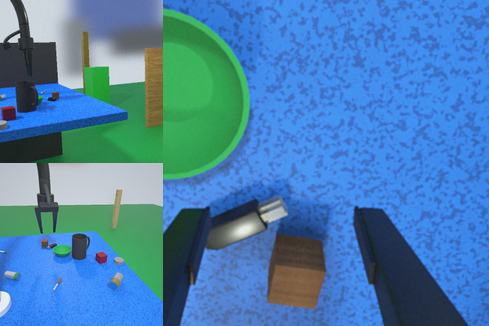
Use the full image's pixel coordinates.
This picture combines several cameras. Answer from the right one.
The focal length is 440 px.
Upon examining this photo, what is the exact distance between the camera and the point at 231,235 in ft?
0.88

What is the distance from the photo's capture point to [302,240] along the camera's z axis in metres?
0.29

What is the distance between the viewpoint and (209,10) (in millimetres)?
218

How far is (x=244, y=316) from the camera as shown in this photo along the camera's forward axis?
0.32 metres

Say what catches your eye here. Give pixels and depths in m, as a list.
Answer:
- block (295,271): 0.264 m
- plug (244,221): 0.264 m

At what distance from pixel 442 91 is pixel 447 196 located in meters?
0.07

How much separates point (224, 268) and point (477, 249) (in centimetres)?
17.1

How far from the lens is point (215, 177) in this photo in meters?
0.26

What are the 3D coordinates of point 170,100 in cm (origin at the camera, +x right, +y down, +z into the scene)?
(-8.6, -3.4, 23.4)

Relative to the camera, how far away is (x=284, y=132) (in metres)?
0.25

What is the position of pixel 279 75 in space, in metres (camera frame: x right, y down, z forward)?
(-0.025, -0.048, 0.238)

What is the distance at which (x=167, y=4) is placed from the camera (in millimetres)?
214

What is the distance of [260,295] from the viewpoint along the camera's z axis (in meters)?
0.31
